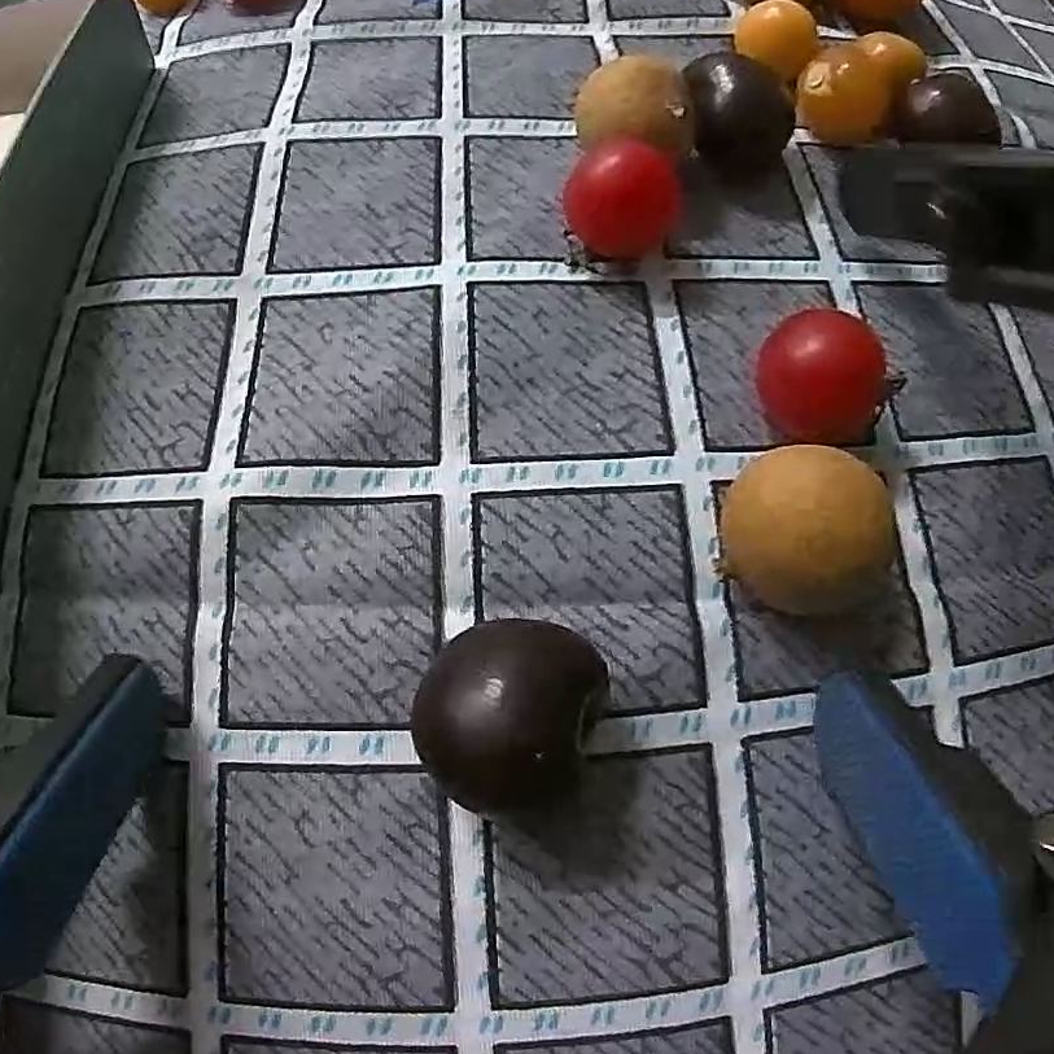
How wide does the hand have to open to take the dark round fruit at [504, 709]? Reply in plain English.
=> I'd put it at 2.1 cm.
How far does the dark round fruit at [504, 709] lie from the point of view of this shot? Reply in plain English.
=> The depth is 9.2 cm.
